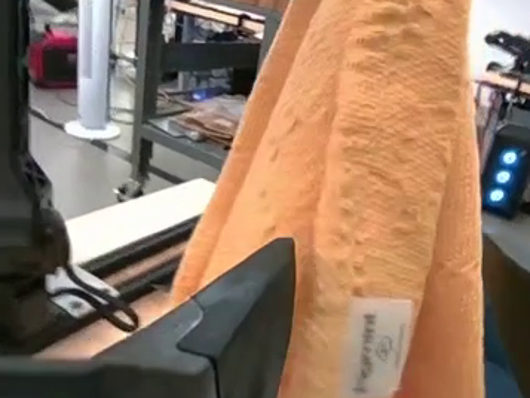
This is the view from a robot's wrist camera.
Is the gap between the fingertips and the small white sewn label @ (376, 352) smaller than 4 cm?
Yep
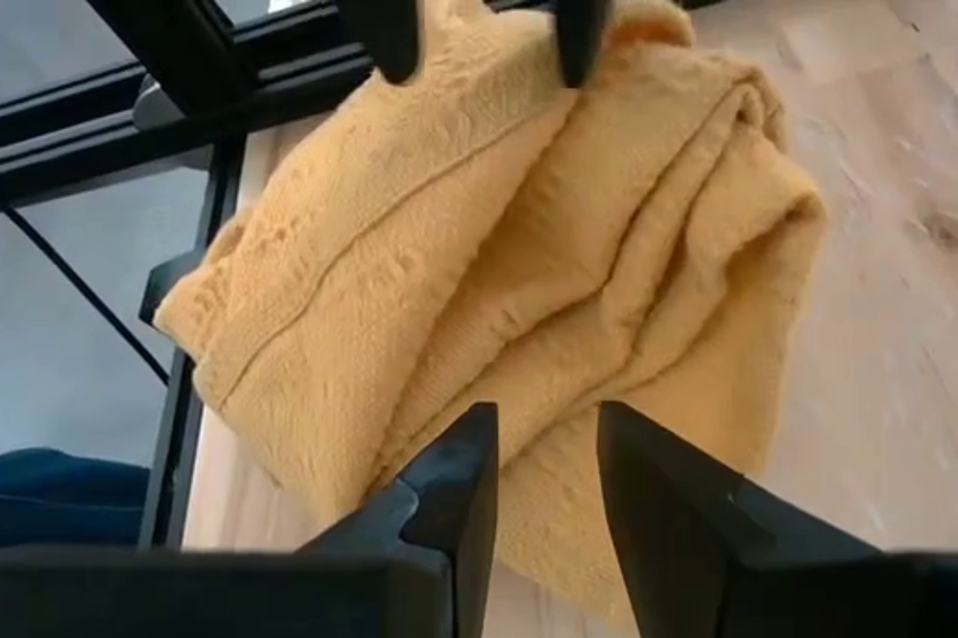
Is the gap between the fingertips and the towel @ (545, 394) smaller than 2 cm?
Nope
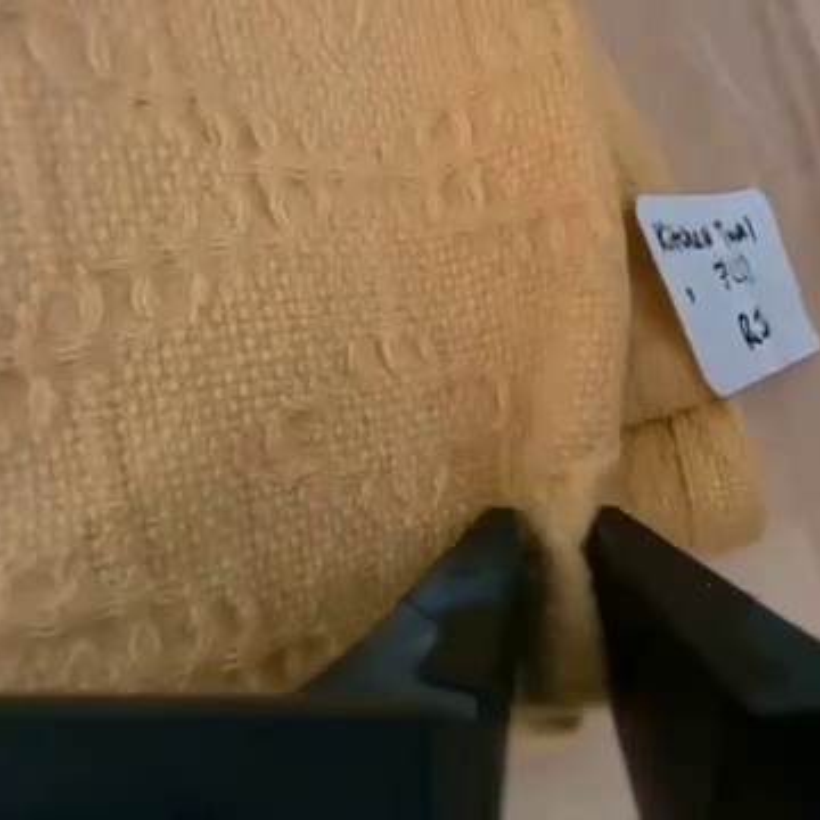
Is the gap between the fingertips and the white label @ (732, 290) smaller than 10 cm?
Yep
